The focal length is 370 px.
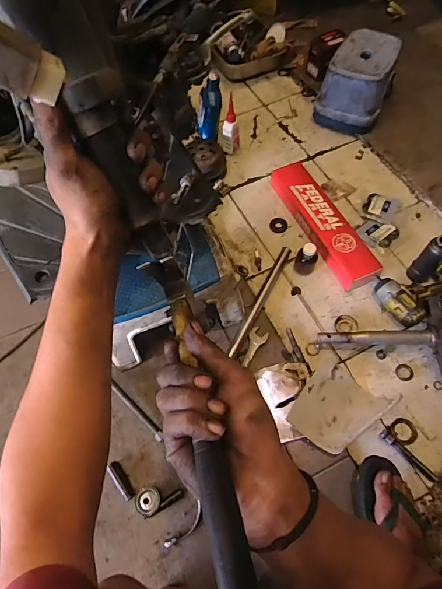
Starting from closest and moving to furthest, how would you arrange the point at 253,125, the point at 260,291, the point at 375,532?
1. the point at 375,532
2. the point at 260,291
3. the point at 253,125

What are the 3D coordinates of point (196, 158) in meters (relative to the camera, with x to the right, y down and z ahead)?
(-0.072, -0.393, 1.083)

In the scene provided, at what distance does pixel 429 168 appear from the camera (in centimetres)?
110.6

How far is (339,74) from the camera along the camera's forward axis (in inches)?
42.78

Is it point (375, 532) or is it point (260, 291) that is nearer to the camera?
point (375, 532)

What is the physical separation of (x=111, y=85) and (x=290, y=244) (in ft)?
2.655

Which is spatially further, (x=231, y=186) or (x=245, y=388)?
(x=231, y=186)

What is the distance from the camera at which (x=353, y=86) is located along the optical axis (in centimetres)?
109.1

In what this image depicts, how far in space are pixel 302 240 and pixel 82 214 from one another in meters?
0.820

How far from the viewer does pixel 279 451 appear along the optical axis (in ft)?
0.853

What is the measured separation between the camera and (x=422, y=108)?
3.935ft

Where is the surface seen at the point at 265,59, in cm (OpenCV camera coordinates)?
(15.8, -84.5, 134.1)

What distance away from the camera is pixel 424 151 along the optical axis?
43.80 inches

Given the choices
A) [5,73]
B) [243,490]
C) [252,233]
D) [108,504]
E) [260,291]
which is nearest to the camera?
[5,73]

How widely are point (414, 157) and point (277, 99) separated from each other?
0.520 metres

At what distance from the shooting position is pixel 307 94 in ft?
4.305

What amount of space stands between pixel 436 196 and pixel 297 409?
29.75 inches

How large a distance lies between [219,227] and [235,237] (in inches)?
2.27

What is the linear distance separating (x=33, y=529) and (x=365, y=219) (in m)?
1.027

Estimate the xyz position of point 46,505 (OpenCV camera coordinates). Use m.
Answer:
(-0.129, 0.156, 0.276)

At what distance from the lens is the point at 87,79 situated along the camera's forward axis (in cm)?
25.9

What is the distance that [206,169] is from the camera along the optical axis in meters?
1.068
